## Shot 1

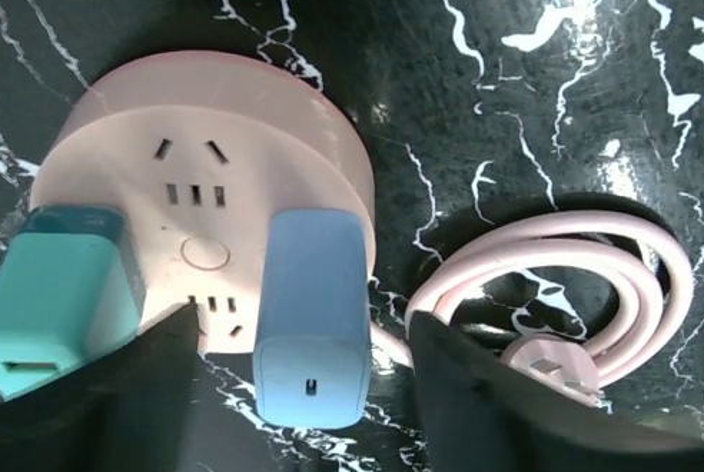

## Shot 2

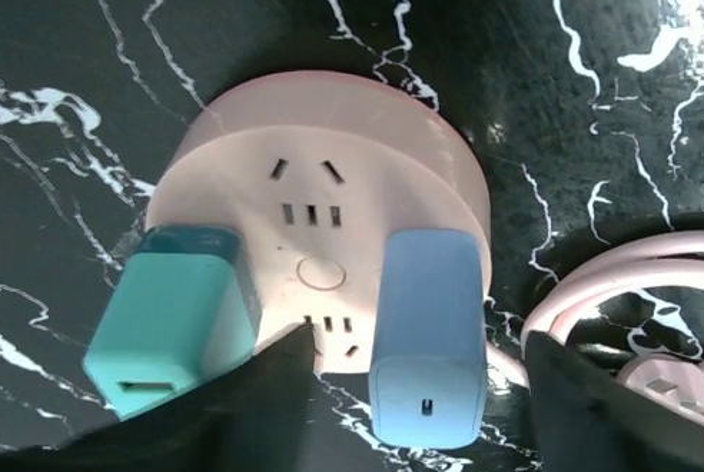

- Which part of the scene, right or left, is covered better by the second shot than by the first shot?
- left
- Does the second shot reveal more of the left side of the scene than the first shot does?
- yes
